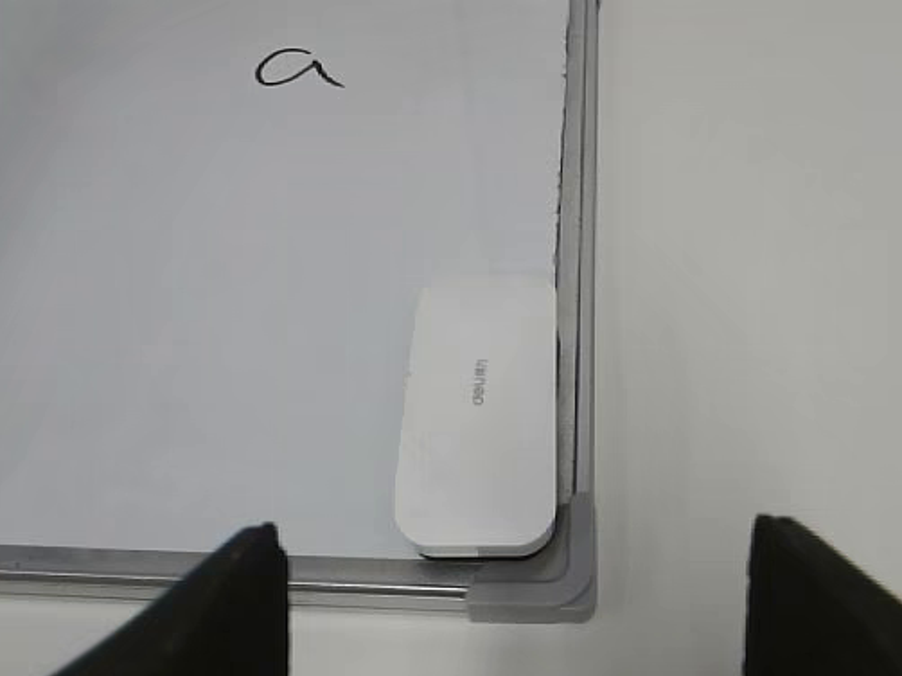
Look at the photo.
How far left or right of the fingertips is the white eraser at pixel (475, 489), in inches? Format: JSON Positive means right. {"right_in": -0.4}
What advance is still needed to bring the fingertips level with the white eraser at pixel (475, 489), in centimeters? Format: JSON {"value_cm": 18.7}
